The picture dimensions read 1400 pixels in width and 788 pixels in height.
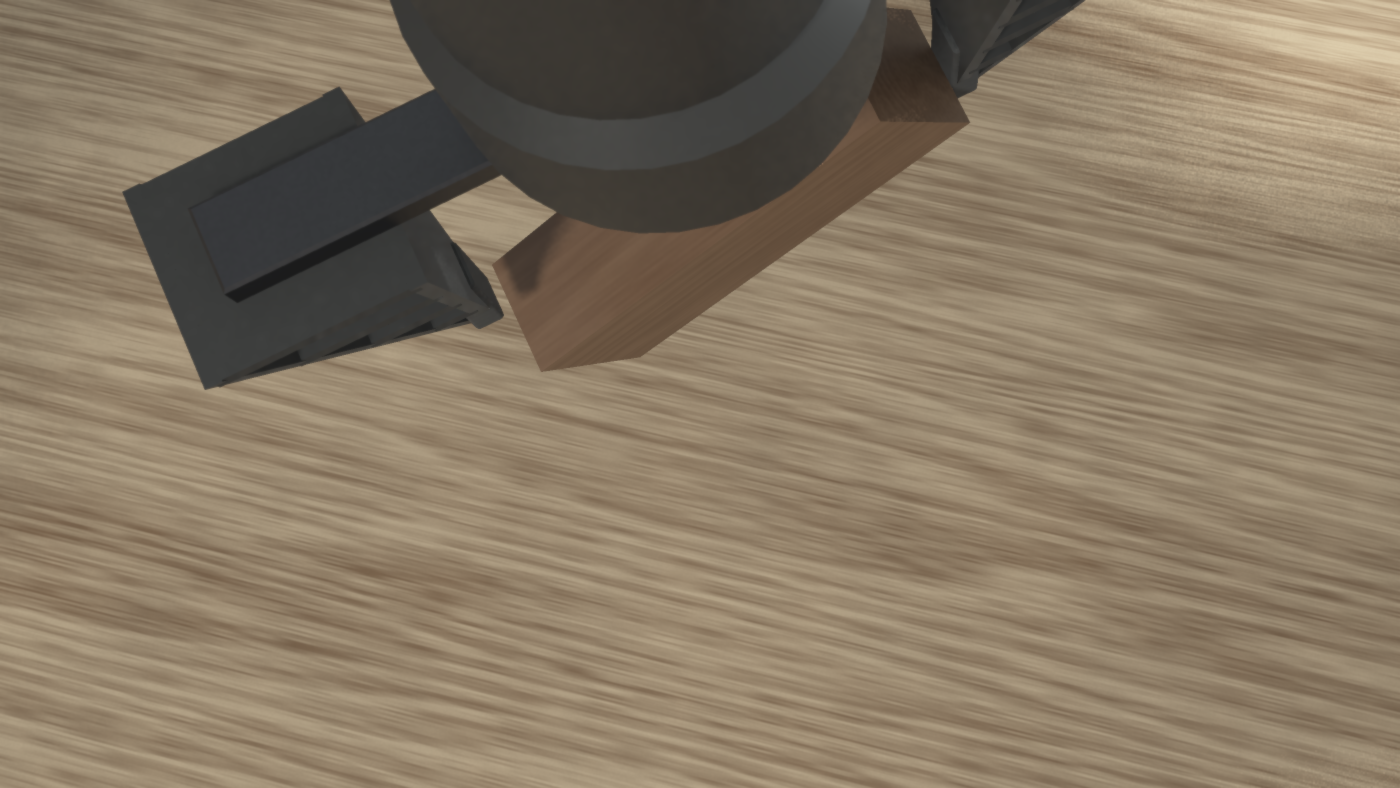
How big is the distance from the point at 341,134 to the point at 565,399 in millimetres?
357

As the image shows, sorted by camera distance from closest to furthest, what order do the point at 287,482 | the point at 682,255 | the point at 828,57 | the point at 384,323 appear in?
the point at 828,57 < the point at 384,323 < the point at 682,255 < the point at 287,482

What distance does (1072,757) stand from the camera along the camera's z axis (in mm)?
528

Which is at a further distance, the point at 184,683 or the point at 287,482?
the point at 287,482

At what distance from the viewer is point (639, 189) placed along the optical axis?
0.693 ft

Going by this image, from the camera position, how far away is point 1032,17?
276 mm

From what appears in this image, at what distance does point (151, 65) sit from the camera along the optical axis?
2.225ft

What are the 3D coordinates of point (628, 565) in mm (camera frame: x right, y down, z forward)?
(-22, 52, 563)

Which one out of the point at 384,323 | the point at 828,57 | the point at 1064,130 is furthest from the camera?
the point at 1064,130

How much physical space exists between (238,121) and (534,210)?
0.115 meters

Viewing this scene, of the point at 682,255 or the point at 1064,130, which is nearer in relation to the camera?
the point at 682,255

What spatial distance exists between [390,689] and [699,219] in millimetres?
345

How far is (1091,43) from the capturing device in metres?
0.682

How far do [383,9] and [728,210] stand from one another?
49.8cm

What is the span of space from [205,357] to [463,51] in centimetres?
7.3

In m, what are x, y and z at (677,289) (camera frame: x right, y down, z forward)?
(-0.004, -0.018, 0.316)

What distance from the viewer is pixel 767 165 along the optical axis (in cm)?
21.5

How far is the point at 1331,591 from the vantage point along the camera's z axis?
0.557 meters

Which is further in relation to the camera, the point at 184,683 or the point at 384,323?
the point at 184,683

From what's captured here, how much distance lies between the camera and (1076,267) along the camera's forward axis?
62.5 centimetres

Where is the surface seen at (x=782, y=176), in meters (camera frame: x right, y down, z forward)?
(0.010, -0.026, 0.222)

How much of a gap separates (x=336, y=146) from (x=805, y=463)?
0.355 meters

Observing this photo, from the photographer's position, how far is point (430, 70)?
0.680 feet
